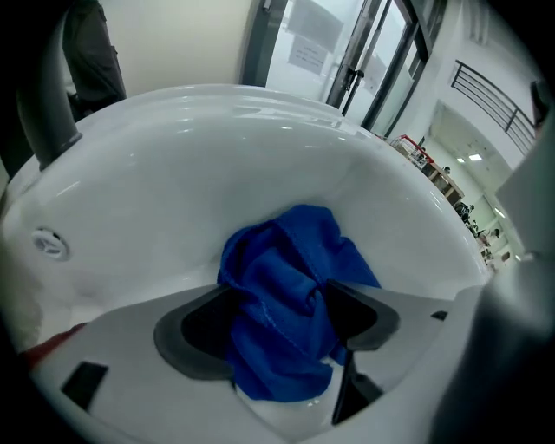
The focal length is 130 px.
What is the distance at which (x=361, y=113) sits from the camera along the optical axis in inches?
44.79

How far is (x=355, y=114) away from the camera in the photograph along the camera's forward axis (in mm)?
1117

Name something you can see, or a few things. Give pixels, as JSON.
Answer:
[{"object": "sink", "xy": [174, 148]}, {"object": "blue towel", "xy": [286, 278]}]

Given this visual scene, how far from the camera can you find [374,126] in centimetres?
143.3

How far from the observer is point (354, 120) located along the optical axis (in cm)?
118.6
